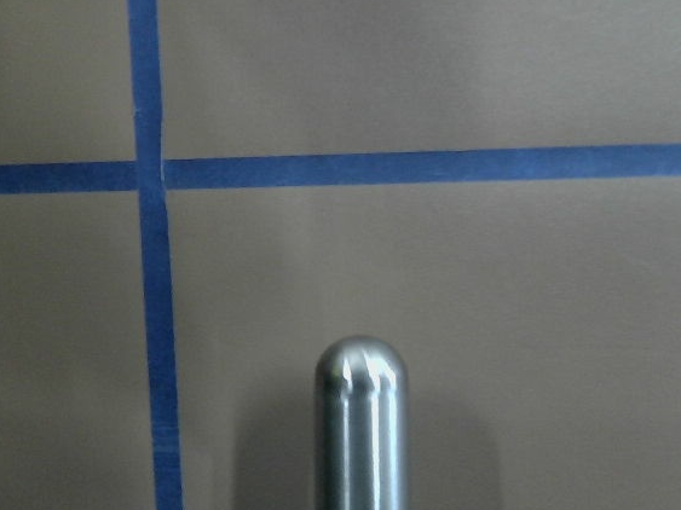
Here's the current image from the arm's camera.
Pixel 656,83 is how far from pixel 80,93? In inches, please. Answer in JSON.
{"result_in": 7.1}
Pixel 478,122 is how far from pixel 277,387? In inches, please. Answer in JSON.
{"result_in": 4.2}
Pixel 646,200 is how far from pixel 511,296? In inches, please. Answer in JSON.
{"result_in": 2.0}
